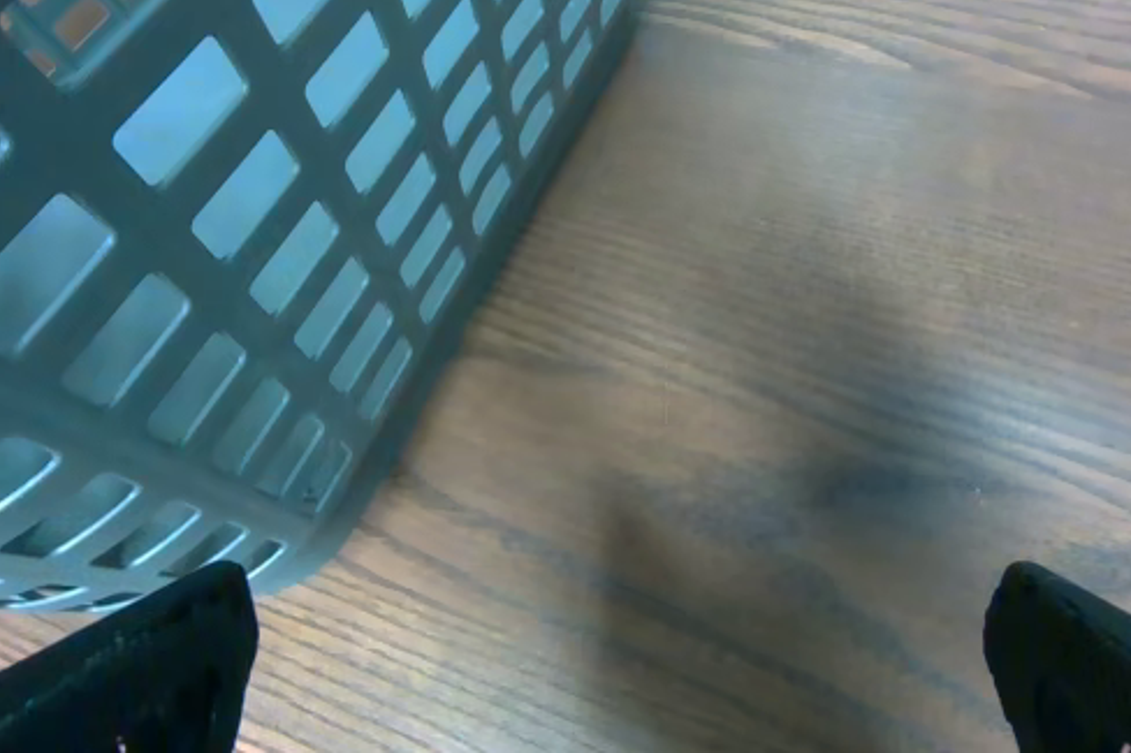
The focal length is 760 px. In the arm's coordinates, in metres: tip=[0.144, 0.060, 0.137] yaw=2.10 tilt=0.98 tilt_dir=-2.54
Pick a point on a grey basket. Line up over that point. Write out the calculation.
Grey basket: at (228, 117)
Spot straight below the gripper: (667, 696)
Error right in the picture ≈ -0.069 m
Error up in the picture ≈ 0.083 m
Picture right, in the arm's axes = (cos(yaw), sin(yaw)) = (cos(2.10), sin(2.10)) = (-0.505, 0.863)
Picture up, in the arm's axes = (-sin(yaw), cos(yaw)) = (-0.863, -0.505)
Move = error right * picture right + error up * picture up = -0.069 * (-0.505, 0.863) + 0.083 * (-0.863, -0.505) = (-0.037, -0.101) m
New position = tip + move = (0.144, 0.060) + (-0.037, -0.101) = (0.107, -0.041) m
Length of the move = sqrt((-0.037)^2 + (-0.101)^2) = 0.108 m
Already lined up (within 0.02 m)? 0.108 >= 0.02, so no
